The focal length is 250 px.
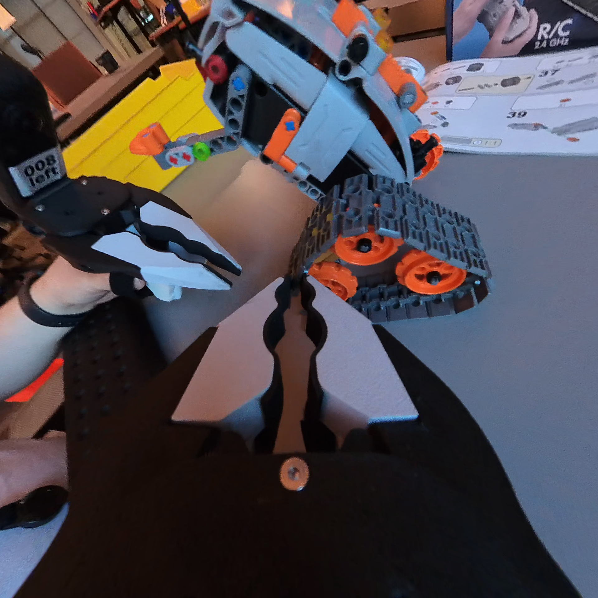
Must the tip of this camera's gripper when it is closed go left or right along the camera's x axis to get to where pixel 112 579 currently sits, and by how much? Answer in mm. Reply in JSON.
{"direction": "left", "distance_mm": 27}

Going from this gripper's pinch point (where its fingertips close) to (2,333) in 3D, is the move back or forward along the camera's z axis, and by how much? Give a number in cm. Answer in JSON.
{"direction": "forward", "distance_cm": 10.6}

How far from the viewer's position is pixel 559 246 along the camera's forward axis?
0.477 feet

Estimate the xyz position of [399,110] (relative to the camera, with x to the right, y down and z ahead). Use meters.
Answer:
(0.045, -0.084, 0.112)

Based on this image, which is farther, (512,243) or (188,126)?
(188,126)

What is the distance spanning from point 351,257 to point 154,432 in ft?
0.346

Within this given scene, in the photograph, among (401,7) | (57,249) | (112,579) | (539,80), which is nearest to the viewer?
(112,579)

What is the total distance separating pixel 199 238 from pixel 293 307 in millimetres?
97

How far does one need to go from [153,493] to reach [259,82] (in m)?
0.138

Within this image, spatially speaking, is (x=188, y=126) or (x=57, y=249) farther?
(x=188, y=126)

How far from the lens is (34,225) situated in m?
0.188

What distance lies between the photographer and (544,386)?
12.0cm

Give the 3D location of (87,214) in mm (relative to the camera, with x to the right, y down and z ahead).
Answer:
(-164, -66, 195)

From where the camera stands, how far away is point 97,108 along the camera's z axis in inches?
46.81

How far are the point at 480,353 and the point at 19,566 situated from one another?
348 millimetres

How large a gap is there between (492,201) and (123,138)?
48.4 centimetres

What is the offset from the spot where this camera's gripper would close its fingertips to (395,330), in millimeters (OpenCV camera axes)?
(64, 34, 9)

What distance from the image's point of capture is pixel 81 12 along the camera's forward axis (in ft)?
14.318

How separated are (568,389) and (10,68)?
0.327m

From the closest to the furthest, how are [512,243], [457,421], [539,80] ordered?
[457,421], [512,243], [539,80]

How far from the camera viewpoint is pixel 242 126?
112mm

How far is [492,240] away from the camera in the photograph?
163 mm

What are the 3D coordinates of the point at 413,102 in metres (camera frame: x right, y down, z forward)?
(0.052, -0.090, 0.115)

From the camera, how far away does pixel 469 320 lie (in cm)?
14.6

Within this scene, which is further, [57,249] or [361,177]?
[57,249]

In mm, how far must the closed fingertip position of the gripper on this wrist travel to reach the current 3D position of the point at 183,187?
372

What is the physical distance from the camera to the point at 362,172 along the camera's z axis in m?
0.125
